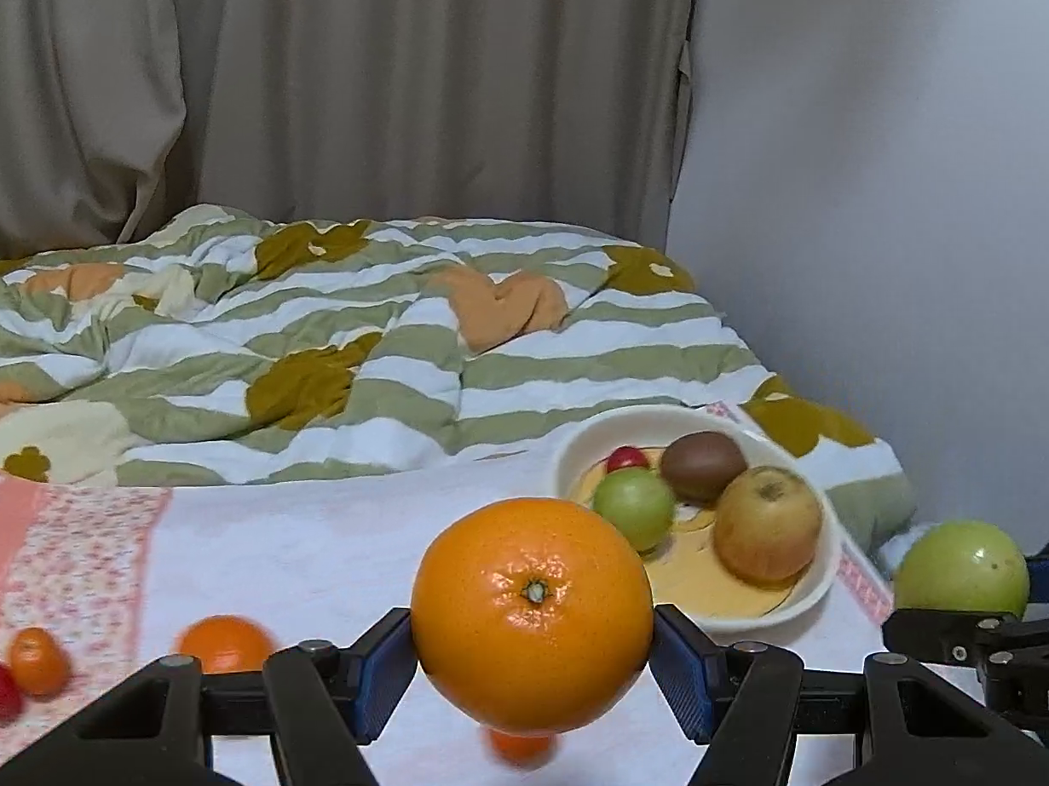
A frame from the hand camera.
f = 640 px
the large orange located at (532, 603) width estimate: 5.2 centimeters
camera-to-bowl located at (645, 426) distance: 46.6 centimeters
